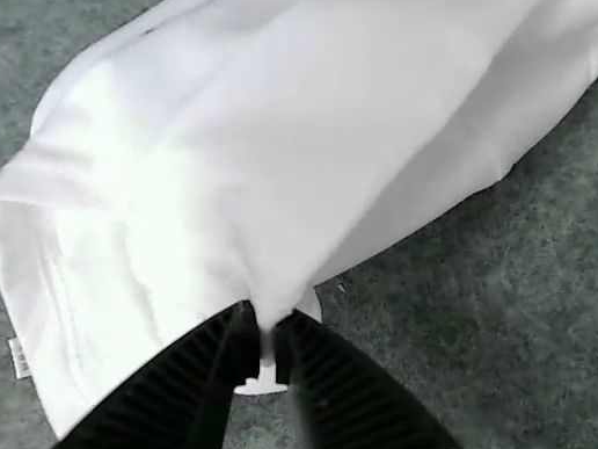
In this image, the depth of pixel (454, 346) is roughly 20.4 cm.
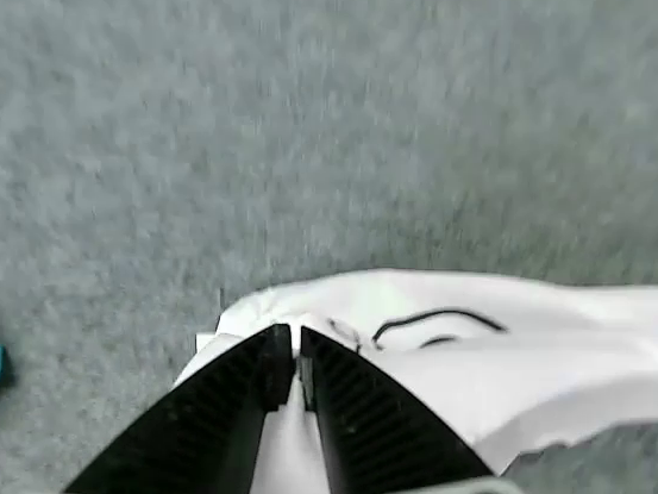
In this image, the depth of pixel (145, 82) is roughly 29.1 cm.
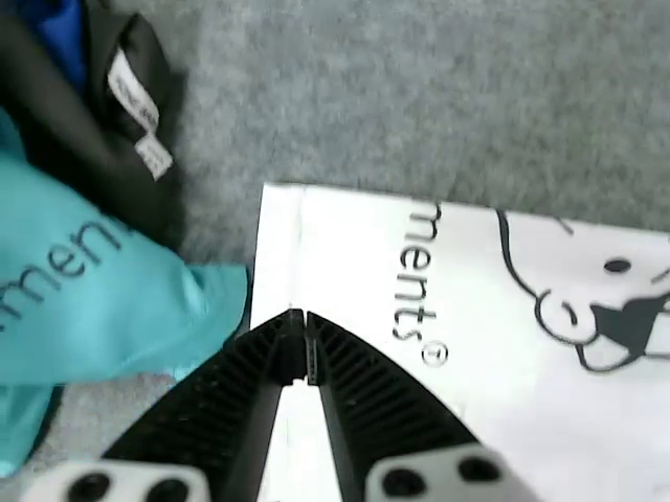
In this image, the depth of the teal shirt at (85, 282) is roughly 16.9 cm.
